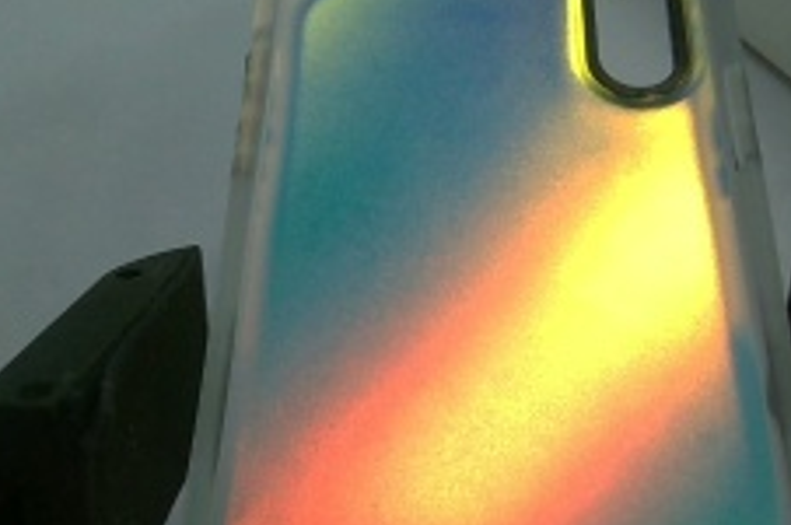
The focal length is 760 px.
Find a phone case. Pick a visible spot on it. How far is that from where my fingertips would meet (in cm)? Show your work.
Where the fingertips would meet: at (484, 297), depth ≈ 11.2 cm
Phone case: at (498, 372), depth ≈ 8.3 cm
Ahead = object depth - fingertip depth = 8.3 - 11.2 = -2.9 cm
Right of the fingertips ≈ -0.1 cm
Down from the fingertips ≈ 0.8 cm
Total distance = √(ahead² + right² + down²) = √((-2.9)² + (-0.1)² + 0.8²) = 3.0 cm
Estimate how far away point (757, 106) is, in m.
0.266
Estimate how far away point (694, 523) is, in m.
0.076
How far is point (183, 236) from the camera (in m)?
0.170
